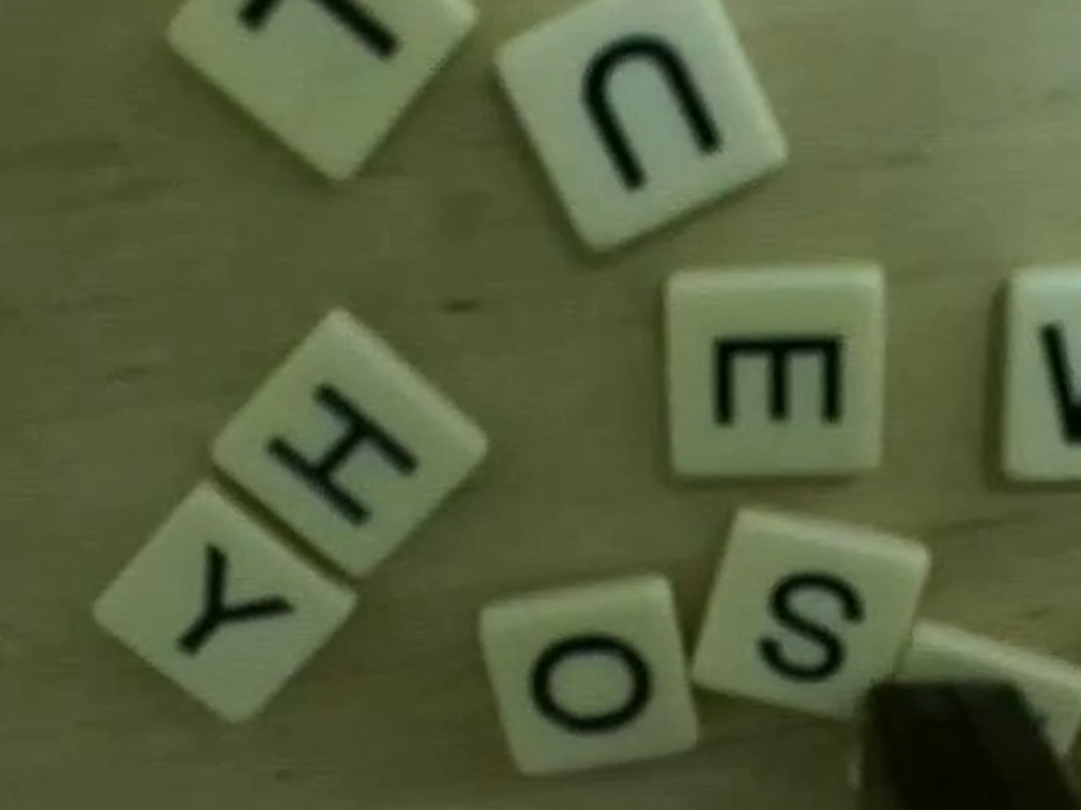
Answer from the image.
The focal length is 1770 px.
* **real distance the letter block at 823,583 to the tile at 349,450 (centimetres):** 5
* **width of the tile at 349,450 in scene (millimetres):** 19
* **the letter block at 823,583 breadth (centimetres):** 2
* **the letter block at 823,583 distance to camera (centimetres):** 16
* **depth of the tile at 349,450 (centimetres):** 16
